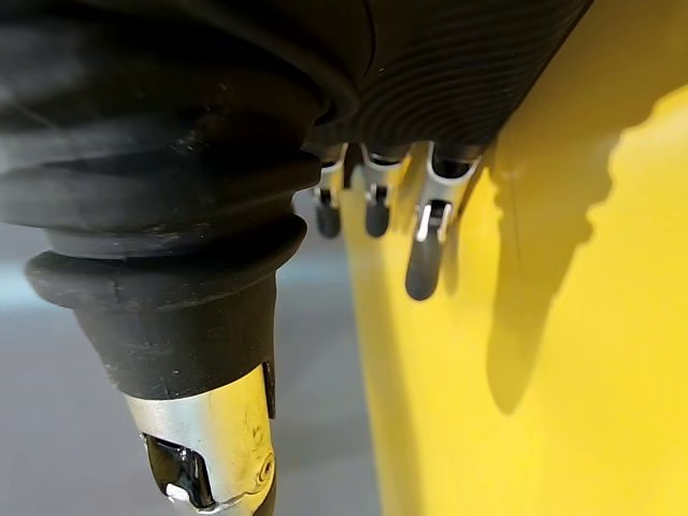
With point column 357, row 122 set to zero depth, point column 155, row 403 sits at -2.5cm.
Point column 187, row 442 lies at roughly 7.6cm from the camera.
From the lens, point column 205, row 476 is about 8.1cm away.
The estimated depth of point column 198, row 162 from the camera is 4.8cm.
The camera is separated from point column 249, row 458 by 8.5cm.
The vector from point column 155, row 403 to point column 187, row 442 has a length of 1.3cm.
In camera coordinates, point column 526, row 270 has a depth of 13.8cm.
